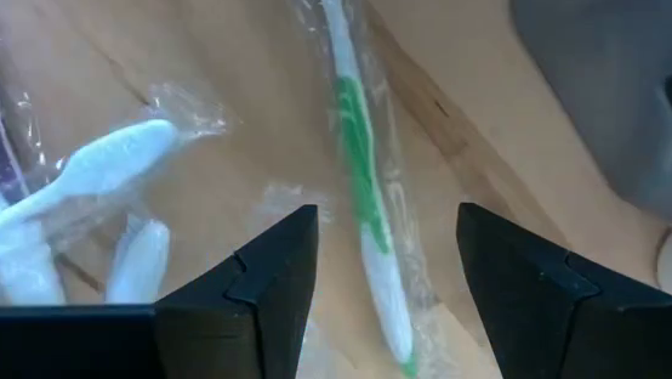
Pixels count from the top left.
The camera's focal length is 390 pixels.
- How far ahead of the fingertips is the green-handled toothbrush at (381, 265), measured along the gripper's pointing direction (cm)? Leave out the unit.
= 2.4
